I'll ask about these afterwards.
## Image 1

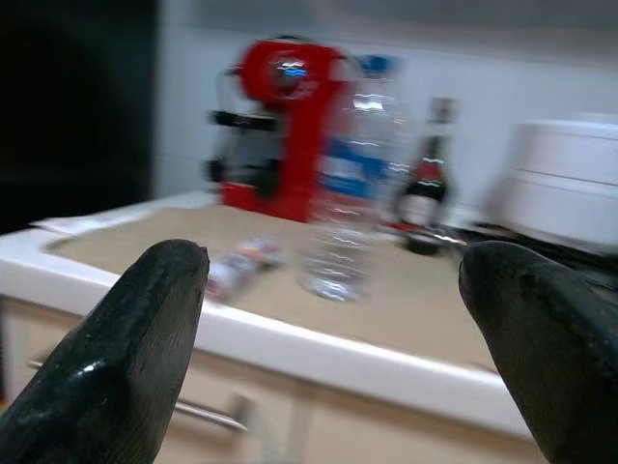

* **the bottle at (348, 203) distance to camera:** 335mm
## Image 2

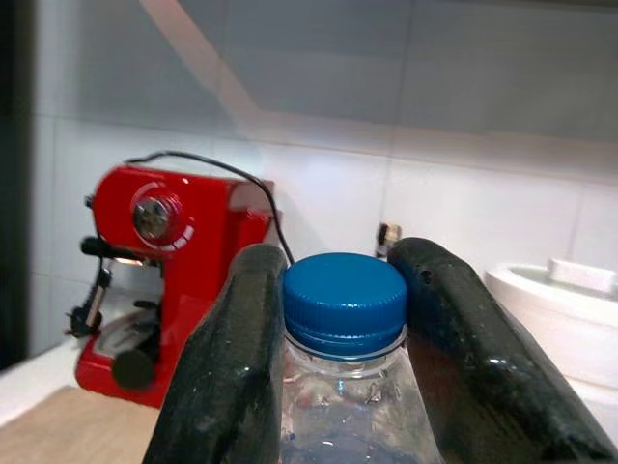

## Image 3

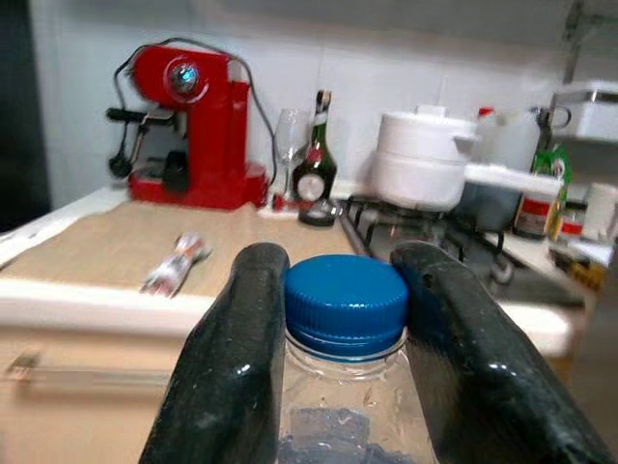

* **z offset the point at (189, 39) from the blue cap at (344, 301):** 775mm
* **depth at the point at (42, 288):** 391mm
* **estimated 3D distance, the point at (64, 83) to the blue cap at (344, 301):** 1012mm
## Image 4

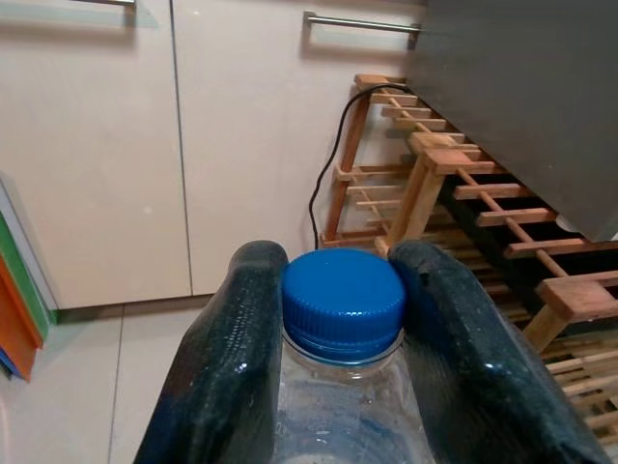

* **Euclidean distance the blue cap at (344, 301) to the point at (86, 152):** 672mm
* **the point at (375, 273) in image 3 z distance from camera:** 93mm
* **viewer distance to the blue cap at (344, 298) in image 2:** 80mm
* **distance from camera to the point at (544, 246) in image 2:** 583mm
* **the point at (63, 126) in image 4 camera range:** 592mm
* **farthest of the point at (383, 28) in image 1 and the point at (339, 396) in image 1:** the point at (383, 28) in image 1
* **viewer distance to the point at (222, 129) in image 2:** 629mm
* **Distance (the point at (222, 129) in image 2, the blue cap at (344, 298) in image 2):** 594mm
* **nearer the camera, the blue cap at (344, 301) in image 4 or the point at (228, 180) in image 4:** the blue cap at (344, 301) in image 4
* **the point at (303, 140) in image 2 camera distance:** 613mm
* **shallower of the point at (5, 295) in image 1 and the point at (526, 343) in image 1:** the point at (526, 343) in image 1
